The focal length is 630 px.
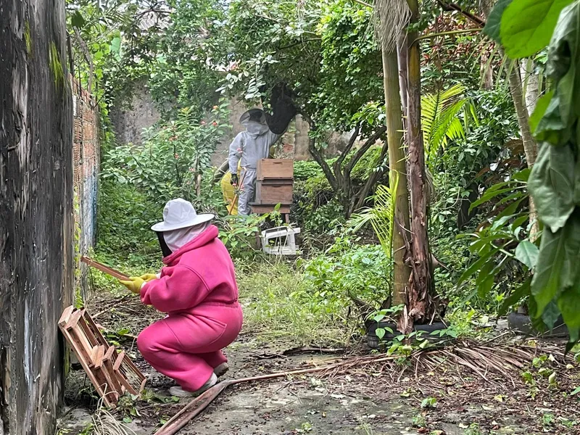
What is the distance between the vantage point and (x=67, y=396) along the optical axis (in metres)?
3.83

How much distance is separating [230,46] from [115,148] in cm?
271

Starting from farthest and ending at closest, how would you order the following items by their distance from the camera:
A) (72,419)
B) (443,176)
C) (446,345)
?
(443,176) → (446,345) → (72,419)

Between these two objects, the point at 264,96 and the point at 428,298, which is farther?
the point at 264,96

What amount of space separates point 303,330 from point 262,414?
1852 millimetres

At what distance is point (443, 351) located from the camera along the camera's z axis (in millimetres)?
4531

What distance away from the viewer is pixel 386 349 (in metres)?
4.75

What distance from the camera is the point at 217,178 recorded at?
1238 centimetres

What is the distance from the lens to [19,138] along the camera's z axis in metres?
2.25

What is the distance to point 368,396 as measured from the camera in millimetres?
4008

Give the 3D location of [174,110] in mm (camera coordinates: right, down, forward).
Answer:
(-2347, -2170, 12734)

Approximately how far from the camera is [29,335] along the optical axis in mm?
2516

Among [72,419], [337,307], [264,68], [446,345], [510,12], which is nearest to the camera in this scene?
[510,12]

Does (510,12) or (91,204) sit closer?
(510,12)

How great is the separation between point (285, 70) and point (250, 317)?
19.2ft

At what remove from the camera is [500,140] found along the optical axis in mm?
6820

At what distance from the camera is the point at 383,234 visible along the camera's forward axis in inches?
203

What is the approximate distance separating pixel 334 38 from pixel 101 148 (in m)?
4.07

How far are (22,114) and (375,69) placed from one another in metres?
7.29

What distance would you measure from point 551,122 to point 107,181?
9843mm

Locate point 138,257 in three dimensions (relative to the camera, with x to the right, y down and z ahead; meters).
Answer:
(-2.19, 0.58, 9.06)

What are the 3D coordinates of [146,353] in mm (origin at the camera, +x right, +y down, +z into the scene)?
(-939, 887, 4094)

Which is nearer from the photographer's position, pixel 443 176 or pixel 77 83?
pixel 77 83
